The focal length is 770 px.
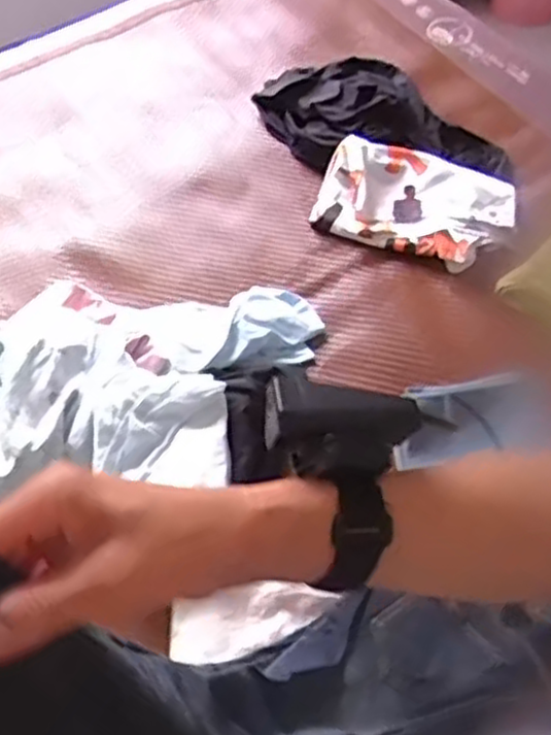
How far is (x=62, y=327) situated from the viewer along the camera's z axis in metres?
1.059

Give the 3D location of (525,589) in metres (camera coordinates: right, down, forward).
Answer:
(0.122, 0.107, 0.376)

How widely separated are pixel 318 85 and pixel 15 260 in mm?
587

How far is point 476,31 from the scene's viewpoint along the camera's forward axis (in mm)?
1403

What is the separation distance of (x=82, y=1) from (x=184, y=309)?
3.699 ft

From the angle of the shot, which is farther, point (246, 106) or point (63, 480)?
point (246, 106)

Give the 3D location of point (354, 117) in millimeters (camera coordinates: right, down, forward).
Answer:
(134, -424, 1296)

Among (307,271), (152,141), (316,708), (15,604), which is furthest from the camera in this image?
(152,141)

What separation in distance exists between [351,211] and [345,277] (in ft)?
0.362

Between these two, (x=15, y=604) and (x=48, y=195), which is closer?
(x=15, y=604)

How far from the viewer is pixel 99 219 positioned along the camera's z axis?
1261mm

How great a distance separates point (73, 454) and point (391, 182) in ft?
2.104

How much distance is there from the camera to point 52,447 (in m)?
0.968

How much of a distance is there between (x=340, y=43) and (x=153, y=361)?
802 millimetres

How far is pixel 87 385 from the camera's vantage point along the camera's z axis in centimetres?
102.1

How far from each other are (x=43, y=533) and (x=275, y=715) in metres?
0.571

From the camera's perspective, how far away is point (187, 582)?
30.6 centimetres

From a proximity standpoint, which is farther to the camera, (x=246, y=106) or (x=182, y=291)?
(x=246, y=106)

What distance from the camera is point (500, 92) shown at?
55.75 inches

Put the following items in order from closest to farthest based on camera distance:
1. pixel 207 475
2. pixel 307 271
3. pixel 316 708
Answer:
pixel 316 708 < pixel 207 475 < pixel 307 271

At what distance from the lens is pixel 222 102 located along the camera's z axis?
1.348 metres

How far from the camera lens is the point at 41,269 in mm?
1179

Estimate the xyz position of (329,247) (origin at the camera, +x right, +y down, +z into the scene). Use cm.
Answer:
(8.3, -18.7, 119.6)
